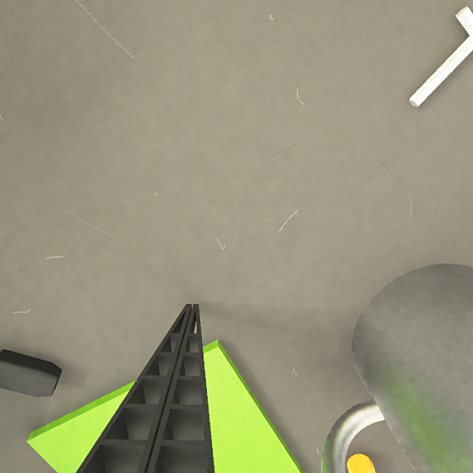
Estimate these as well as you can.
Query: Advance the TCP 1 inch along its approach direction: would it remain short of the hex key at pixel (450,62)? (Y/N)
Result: N
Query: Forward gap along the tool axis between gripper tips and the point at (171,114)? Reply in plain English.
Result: Along the tool axis, the point at (171,114) sits beyond the tool tip by 7 millimeters.
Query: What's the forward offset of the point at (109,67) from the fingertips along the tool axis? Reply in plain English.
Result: Only counting the approach direction, the point at (109,67) is forward of the fingertip plane by 5 millimeters.
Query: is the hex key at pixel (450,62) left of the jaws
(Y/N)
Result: N
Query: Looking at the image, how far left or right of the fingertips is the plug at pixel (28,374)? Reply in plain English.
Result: The lateral offset of the plug at pixel (28,374) from the gripper fingertips is 73 millimeters to the left.
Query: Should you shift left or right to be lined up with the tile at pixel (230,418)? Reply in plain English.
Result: Relative to my fingers, the tile at pixel (230,418) is on my right.
